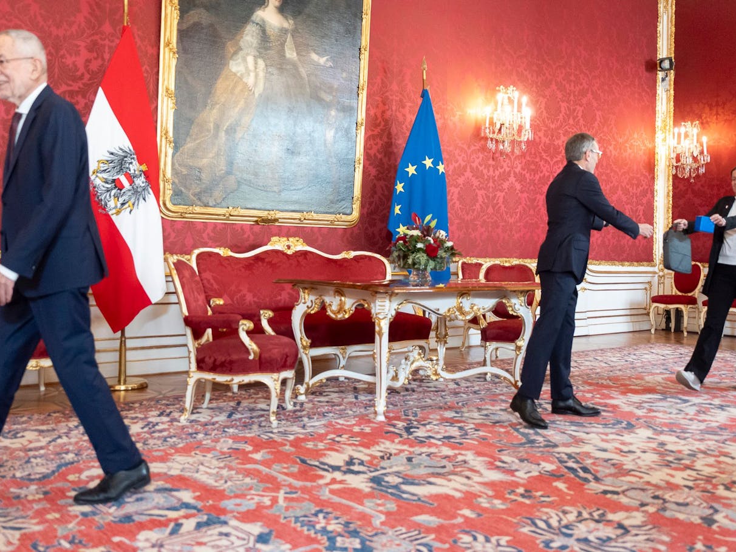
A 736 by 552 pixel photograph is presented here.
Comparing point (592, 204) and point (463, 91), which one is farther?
point (463, 91)

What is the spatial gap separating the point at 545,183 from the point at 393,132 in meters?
2.35

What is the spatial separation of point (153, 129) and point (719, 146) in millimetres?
7380

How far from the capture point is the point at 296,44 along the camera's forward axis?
6234mm

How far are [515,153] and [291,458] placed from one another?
5654 millimetres

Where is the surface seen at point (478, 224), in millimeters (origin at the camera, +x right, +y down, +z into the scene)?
(1169, -537, 7767)

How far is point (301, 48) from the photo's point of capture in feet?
20.6

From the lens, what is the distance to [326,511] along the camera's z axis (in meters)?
2.54

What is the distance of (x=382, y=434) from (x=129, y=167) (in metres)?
2.52

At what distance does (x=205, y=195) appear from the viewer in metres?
5.90

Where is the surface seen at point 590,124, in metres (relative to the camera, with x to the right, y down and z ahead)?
(2.71, -1.84, 8.95)

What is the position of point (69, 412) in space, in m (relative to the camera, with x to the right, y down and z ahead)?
(-1.66, 0.76, 4.18)

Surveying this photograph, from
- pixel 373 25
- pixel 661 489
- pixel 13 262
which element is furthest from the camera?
pixel 373 25

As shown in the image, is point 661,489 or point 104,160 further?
point 104,160

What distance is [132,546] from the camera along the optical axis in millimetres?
2228

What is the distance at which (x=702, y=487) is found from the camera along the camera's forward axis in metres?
2.85

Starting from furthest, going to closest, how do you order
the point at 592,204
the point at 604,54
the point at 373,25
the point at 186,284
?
the point at 604,54 → the point at 373,25 → the point at 186,284 → the point at 592,204

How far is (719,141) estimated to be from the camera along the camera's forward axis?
369 inches

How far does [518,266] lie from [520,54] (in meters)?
2.97

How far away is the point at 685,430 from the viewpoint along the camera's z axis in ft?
12.7

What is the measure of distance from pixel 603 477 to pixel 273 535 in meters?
1.42

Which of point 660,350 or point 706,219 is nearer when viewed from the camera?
point 706,219

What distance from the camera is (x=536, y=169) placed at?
27.3 feet
